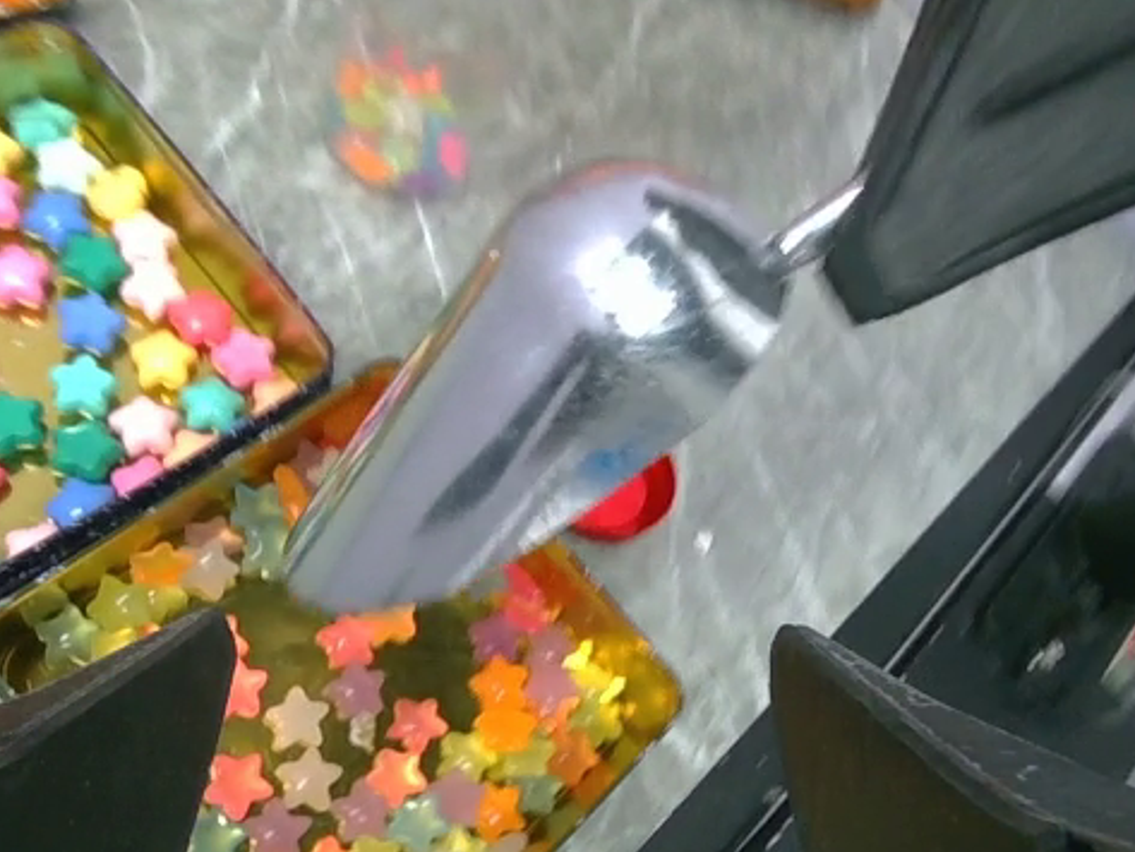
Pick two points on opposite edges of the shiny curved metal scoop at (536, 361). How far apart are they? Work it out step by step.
Physical size ≈ 4.7 cm
Edges: (449, 301), (666, 452)
Size in the image = √((666 - 449)² + (452 - 301)²) = 264 px
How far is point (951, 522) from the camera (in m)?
0.490
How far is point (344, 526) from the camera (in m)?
0.174
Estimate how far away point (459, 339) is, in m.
0.161
